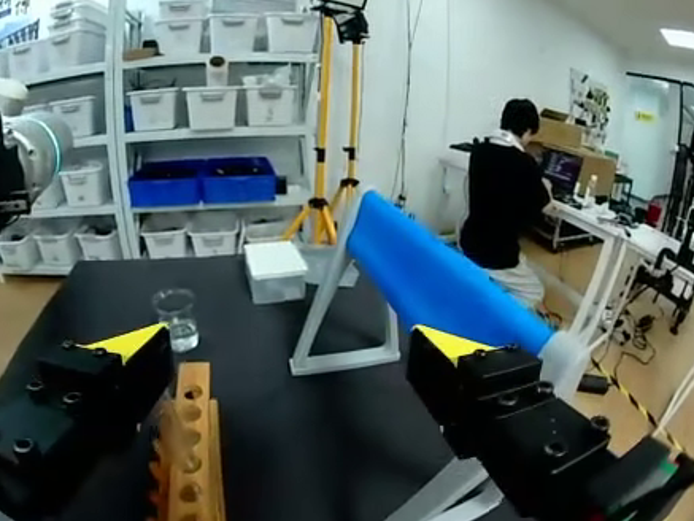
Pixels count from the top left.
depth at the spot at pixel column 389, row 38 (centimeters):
215
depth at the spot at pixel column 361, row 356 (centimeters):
49
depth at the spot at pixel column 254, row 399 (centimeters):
41
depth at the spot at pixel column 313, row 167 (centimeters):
232
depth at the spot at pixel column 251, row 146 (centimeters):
222
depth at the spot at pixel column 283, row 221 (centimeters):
231
